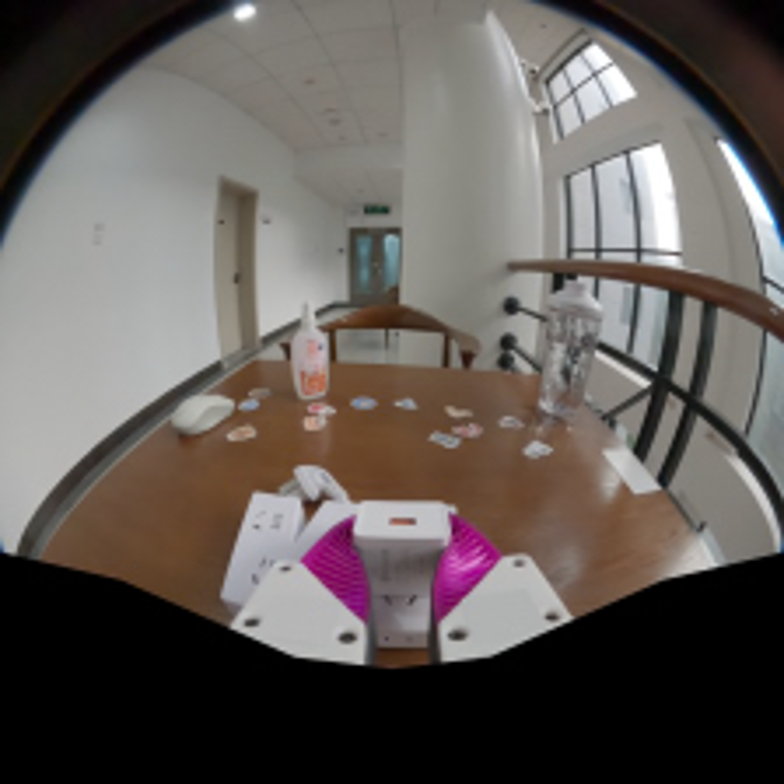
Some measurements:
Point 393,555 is 8 centimeters above the table.
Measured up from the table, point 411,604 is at 4 centimeters.
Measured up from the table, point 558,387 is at 6 centimeters.
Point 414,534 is 10 centimeters above the table.
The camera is 20 centimeters above the table.
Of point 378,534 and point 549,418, point 378,534 is higher.
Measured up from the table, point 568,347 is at 12 centimeters.
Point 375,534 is 10 centimeters above the table.
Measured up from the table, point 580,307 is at 17 centimeters.
